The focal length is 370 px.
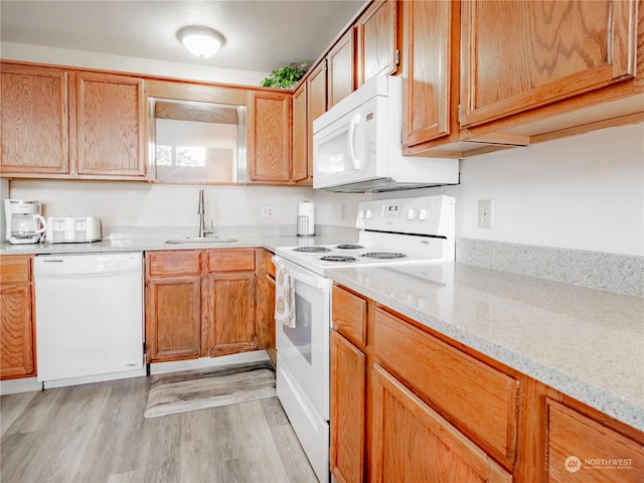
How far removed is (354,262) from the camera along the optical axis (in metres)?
1.57

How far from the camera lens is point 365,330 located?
3.83 feet

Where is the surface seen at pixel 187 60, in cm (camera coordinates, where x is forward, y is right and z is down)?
(303, -109, -147)

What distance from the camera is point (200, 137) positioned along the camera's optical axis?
10.0 ft

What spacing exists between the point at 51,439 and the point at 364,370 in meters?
1.66

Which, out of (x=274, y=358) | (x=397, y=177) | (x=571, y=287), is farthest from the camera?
(x=274, y=358)

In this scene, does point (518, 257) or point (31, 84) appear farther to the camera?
point (31, 84)

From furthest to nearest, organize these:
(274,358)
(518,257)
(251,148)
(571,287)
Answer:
(251,148)
(274,358)
(518,257)
(571,287)

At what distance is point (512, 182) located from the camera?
1354mm

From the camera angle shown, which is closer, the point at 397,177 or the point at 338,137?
the point at 397,177

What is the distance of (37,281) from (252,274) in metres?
1.28

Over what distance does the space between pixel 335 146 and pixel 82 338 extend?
1963mm

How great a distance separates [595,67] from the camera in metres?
0.76

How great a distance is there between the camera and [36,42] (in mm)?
2713

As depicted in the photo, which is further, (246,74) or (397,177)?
(246,74)

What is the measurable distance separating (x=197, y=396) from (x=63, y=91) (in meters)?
2.21

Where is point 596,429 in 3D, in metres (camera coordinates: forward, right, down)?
(0.49, 0.36, 0.25)

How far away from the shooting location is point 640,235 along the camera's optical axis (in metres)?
0.96

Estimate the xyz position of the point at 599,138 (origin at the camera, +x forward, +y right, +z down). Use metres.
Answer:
(1.06, 0.79, -0.29)

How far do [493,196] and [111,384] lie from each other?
2.49 meters

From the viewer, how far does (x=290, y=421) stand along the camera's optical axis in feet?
6.28

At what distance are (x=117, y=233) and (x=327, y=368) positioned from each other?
2.25 meters

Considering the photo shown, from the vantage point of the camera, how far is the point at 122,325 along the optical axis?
7.88 feet
